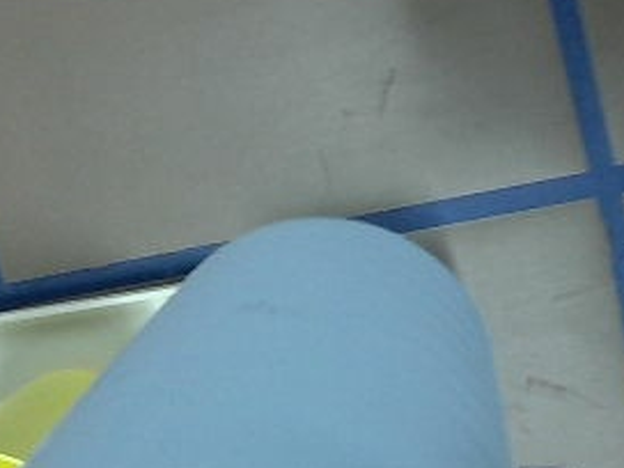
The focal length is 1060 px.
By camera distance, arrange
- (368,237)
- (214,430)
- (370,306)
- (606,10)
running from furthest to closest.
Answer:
(606,10)
(368,237)
(370,306)
(214,430)

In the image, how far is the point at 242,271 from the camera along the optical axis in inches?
6.90

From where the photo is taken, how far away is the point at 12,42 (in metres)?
0.402

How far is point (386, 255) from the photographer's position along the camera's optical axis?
7.40 inches

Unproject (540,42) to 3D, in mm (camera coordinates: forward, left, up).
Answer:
(368, -81, 68)

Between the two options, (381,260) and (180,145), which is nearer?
(381,260)

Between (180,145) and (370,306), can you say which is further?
(180,145)

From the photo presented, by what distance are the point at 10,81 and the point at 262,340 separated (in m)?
0.285

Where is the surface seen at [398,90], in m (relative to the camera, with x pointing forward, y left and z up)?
(0.382, -0.031, 0.052)

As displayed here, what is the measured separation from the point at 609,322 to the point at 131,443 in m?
0.296

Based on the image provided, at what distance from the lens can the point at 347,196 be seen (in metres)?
0.398

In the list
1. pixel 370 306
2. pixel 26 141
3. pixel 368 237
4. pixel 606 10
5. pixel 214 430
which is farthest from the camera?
pixel 26 141

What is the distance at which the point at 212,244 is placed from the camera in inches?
16.24

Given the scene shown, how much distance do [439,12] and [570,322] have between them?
12.7 centimetres

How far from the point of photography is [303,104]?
390 mm

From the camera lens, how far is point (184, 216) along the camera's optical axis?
411 mm

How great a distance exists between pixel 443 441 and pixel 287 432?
0.078 feet

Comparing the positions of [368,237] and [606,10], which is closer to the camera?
[368,237]

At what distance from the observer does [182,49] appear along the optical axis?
0.391m

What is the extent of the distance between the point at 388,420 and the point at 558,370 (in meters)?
0.280

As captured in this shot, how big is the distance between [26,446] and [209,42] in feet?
0.494

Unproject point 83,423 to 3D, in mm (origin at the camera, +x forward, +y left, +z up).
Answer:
(143, 29, -24)

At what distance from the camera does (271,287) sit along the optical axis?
168 millimetres
